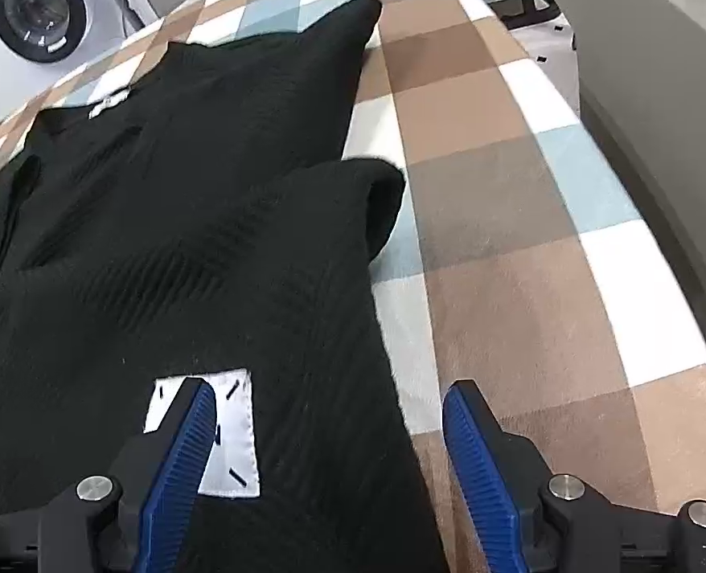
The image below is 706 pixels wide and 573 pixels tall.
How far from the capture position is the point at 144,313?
0.742 ft

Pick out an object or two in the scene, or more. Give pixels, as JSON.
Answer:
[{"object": "white label", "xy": [227, 440]}]

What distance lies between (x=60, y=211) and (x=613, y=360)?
14.16 inches

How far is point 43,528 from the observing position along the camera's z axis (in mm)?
62

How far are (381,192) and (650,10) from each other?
0.608 feet

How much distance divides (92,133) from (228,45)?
0.490ft

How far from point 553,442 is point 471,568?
49 millimetres

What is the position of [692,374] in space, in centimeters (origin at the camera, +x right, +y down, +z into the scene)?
(12.0, 3.1, 14.3)

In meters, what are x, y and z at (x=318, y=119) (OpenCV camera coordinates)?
(-0.019, -0.096, 0.272)

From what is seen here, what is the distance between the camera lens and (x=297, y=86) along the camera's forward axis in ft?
0.929

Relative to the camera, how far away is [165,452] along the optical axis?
0.088 m

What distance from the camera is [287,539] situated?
145 mm

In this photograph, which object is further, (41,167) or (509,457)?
(41,167)

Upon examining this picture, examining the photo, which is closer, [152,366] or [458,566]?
[458,566]

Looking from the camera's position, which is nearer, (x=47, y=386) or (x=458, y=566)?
(x=458, y=566)

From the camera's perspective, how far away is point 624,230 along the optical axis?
184mm

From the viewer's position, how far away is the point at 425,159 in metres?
0.242

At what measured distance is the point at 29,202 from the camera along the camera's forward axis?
35.7cm
